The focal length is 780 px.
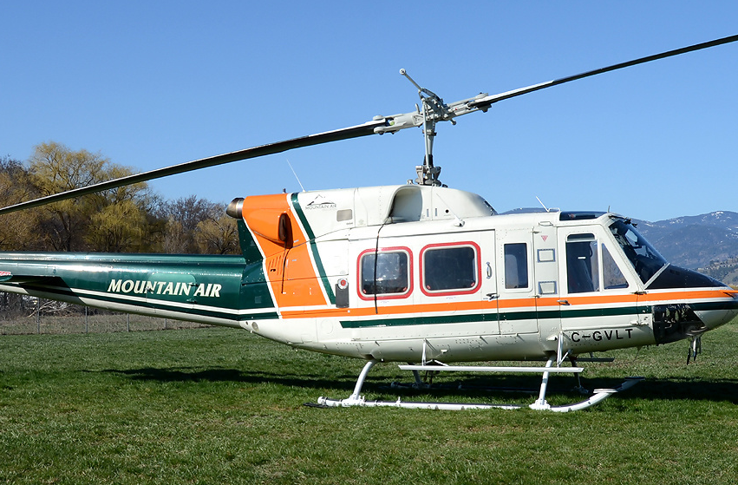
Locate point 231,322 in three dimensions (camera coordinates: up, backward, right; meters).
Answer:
(-1.44, -13.98, -2.45)

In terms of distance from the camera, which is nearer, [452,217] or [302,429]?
[302,429]

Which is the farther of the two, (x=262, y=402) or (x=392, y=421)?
(x=262, y=402)

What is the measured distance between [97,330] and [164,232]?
3638 cm

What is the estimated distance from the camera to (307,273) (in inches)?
518

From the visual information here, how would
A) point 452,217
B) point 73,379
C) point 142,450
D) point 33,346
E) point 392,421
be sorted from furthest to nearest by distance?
point 33,346
point 73,379
point 452,217
point 392,421
point 142,450

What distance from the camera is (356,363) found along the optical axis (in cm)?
1858

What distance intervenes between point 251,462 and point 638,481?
402cm

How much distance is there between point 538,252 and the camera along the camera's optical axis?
11.9 m

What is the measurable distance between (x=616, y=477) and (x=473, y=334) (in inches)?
183

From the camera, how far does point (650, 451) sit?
28.9 ft

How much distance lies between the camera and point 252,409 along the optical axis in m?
12.0

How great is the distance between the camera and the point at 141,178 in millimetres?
11188

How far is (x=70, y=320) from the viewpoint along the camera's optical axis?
130 feet

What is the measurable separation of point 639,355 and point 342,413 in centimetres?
1152

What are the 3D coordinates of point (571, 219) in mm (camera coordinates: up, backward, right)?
(357, -11941, 3128)

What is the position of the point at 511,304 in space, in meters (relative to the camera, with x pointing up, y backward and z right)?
(-0.97, -11.95, 2.20)

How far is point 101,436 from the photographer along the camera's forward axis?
32.0 ft

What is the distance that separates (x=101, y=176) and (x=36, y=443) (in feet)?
207

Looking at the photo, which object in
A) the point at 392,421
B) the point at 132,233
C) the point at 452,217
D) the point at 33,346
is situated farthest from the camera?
the point at 132,233

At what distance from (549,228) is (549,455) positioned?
4.24m

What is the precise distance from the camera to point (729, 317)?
11373 millimetres
